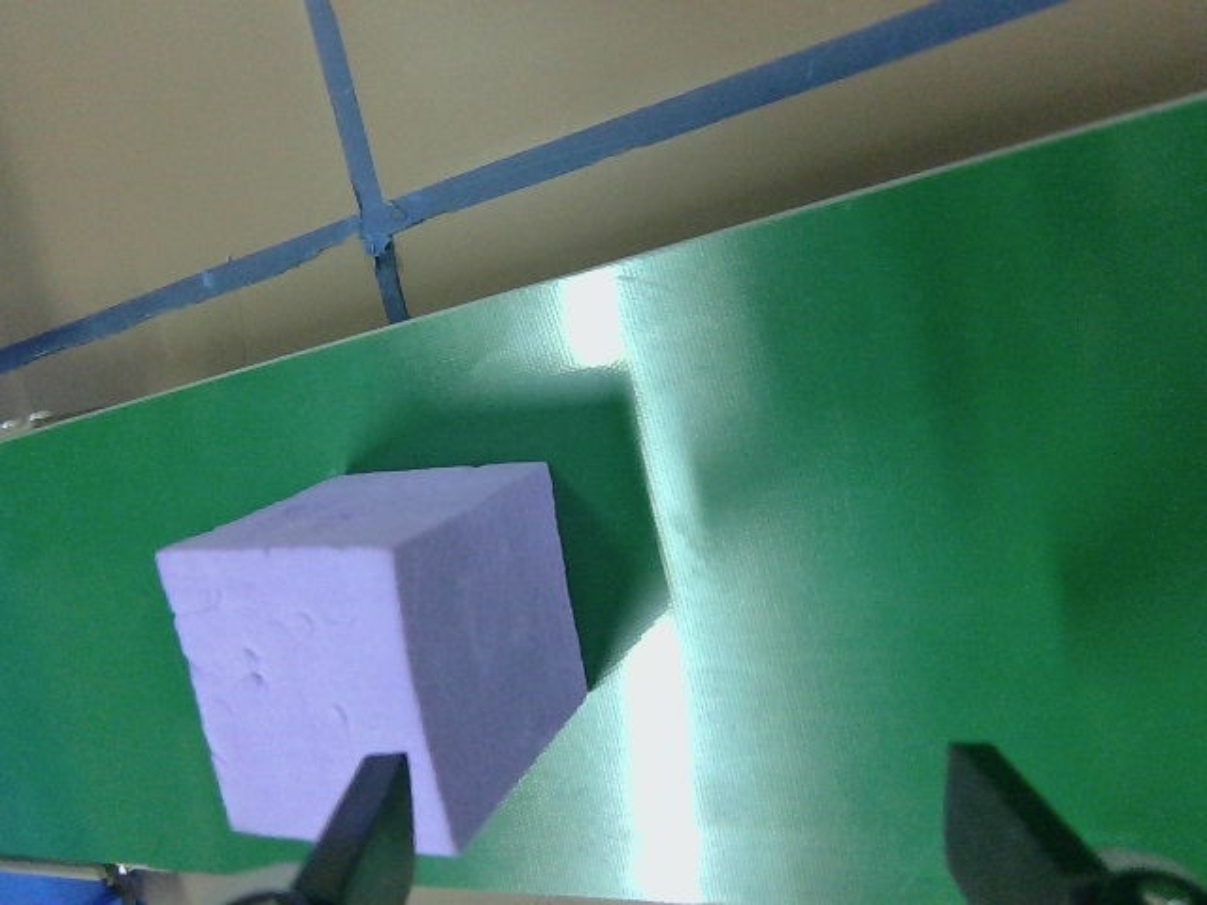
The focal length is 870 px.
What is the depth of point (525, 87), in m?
0.252
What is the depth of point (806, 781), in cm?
19.0
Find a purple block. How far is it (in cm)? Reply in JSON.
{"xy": [380, 613], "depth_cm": 16.2}
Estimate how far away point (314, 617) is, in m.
0.168
